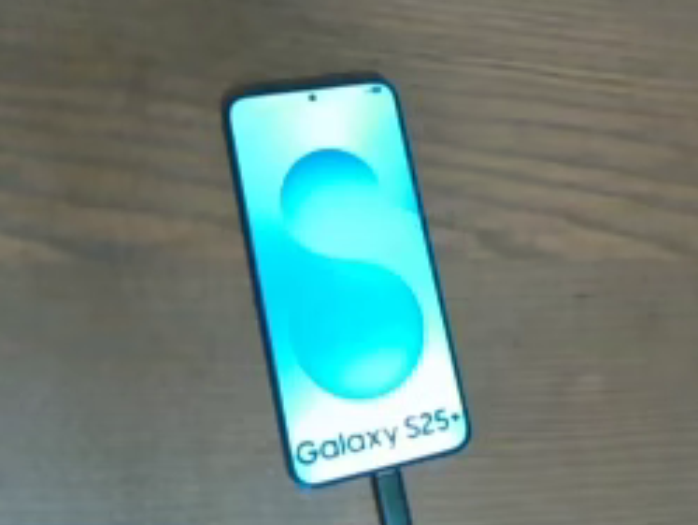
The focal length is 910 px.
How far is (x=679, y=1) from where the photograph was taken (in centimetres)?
44.9

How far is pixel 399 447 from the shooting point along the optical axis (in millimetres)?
364

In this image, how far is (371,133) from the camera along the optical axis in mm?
382

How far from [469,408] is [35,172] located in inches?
7.76

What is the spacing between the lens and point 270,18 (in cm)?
38.8

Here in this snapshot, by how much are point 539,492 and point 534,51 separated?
197mm

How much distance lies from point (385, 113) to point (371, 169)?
26mm

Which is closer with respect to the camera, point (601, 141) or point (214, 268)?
point (214, 268)

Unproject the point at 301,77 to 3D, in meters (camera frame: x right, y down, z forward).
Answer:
(-0.020, -0.080, 0.387)

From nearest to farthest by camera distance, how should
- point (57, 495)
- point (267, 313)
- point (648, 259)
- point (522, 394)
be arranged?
1. point (57, 495)
2. point (267, 313)
3. point (522, 394)
4. point (648, 259)

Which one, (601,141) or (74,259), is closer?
(74,259)

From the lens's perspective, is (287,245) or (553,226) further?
(553,226)

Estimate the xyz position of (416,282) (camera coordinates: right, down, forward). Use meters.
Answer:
(0.028, 0.007, 0.376)

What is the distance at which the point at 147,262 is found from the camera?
1.177 feet

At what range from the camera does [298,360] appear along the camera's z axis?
36.0 cm

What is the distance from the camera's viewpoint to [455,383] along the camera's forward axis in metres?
0.376

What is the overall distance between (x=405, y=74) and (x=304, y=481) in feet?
0.581

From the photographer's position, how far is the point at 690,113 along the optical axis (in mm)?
438

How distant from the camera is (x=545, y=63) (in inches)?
16.57

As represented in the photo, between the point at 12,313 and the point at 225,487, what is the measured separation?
0.102 m

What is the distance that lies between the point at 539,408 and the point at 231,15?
0.212 metres

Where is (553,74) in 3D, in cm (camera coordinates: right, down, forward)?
(9.7, -8.9, 42.1)

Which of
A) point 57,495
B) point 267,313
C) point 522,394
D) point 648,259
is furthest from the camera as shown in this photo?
point 648,259
